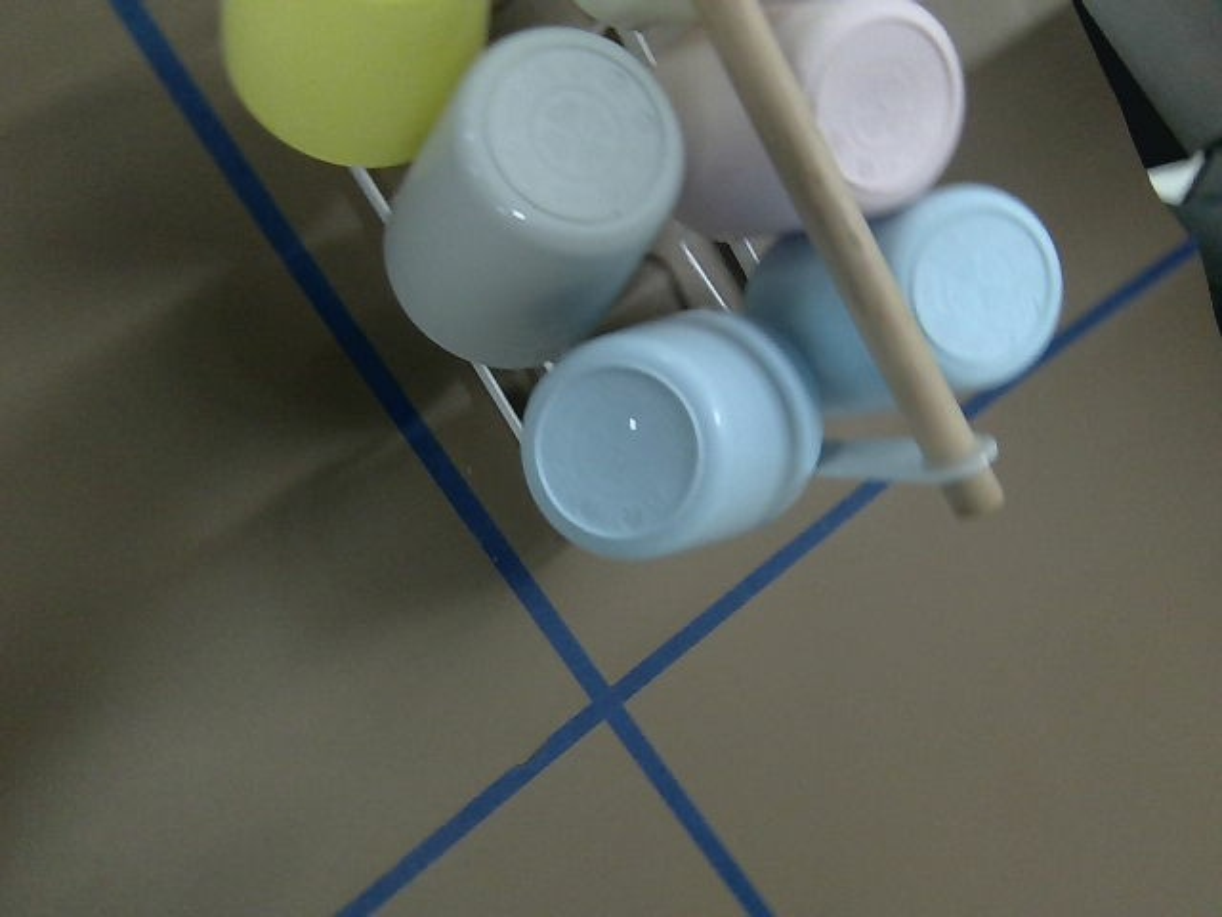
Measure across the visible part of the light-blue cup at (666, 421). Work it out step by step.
True size: about 5.7 cm
Endpoints: (639, 327), (702, 546)
Apparent size = sqrt((702 - 639)^2 + (546 - 327)^2) = 228 px
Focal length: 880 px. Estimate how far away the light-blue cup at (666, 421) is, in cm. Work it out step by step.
Depth = focal length * true size / apparent size = 880 * 5.7 / 228 = 22.0 cm
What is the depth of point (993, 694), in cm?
45.0
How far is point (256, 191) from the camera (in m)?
0.33
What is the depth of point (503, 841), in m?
0.37
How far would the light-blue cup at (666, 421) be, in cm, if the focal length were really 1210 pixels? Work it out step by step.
Depth = focal length * true size / apparent size = 1210 * 5.7 / 228 = 30.2 cm
